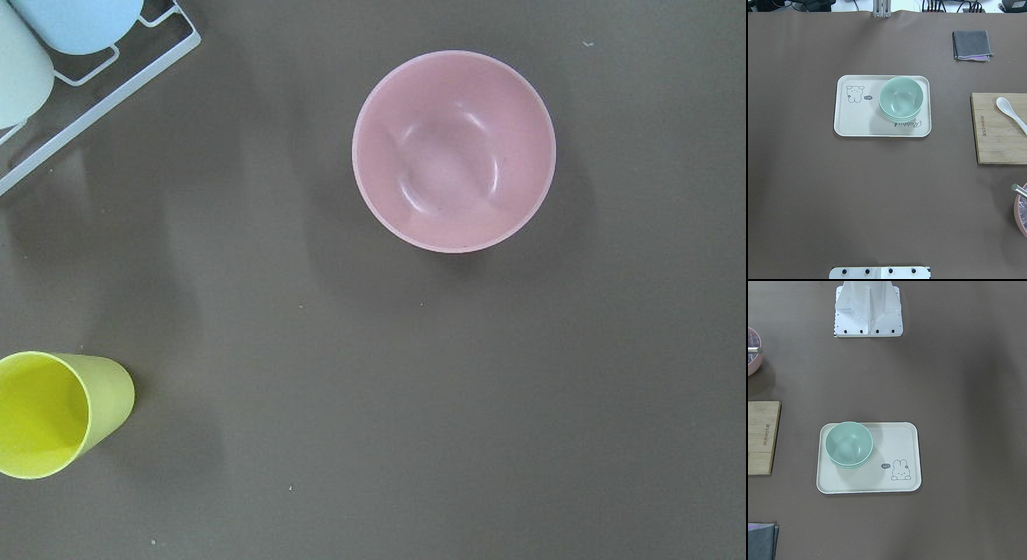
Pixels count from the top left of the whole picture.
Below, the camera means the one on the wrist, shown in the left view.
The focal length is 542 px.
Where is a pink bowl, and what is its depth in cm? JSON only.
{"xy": [453, 150], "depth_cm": 41.0}
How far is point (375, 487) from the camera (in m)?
0.40
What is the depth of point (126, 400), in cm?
39.0
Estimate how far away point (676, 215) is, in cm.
41.0
